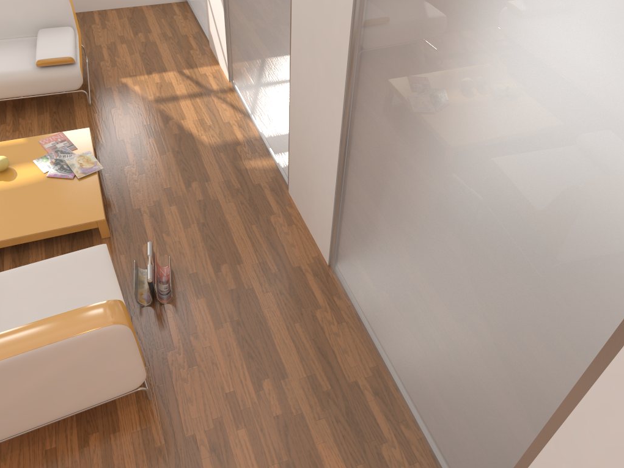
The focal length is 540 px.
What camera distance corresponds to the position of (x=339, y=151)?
2.62m

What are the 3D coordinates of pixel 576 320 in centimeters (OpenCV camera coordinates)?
(68, 22, 139)

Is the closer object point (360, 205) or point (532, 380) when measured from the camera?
point (532, 380)

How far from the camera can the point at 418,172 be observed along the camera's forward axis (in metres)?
1.98

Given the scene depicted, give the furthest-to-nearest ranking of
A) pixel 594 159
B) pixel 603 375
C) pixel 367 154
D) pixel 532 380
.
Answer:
pixel 367 154 → pixel 532 380 → pixel 603 375 → pixel 594 159

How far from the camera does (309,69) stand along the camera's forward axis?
2743 millimetres

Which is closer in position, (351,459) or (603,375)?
(603,375)

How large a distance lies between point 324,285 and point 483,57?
181cm

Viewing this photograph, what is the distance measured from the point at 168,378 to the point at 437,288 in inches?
54.9

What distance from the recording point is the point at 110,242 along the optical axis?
3249 mm

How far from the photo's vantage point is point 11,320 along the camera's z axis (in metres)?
2.40

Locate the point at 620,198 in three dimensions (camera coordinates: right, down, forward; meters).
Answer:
(0.67, -0.08, 1.18)

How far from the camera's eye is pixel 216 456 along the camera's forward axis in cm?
236

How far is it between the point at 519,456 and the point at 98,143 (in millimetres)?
3414

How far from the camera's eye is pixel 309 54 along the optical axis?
2693 millimetres

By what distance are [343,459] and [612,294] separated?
1.52 metres

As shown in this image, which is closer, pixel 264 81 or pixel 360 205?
pixel 360 205

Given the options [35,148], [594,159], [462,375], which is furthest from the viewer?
[35,148]

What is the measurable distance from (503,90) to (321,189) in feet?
5.33

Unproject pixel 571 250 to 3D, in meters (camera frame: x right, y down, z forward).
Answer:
(0.65, 0.04, 1.35)

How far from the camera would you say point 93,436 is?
2.40 m

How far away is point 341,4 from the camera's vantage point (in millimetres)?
2224

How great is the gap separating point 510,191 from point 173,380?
72.5 inches
